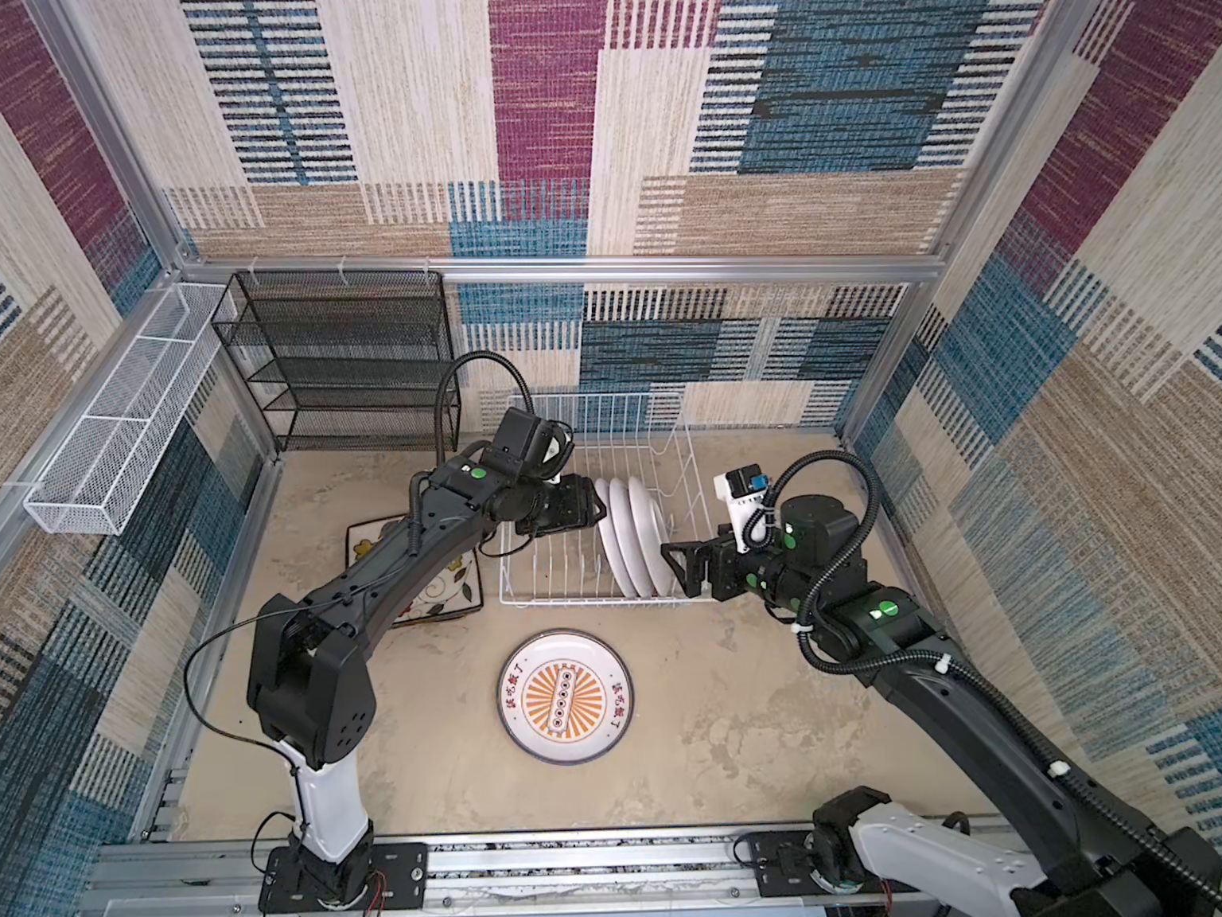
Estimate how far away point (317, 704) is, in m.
0.47
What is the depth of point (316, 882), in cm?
68.3
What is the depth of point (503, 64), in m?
0.75
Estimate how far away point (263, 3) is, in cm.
70.0
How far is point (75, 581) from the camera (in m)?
0.74
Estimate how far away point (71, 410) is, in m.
0.72
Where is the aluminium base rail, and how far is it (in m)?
(663, 895), 0.742 m
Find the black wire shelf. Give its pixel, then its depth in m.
(334, 360), 1.113 m
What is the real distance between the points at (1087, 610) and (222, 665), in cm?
119.2
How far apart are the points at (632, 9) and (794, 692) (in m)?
0.92
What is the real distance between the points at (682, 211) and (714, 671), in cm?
69.7
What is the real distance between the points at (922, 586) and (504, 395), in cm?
82.4
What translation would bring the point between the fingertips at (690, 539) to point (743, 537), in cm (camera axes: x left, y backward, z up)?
-3.0, 11.2, 1.0
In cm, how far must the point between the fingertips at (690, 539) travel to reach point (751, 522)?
12.5
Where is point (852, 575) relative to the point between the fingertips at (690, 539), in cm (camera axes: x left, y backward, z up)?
-10.2, 20.1, -2.0
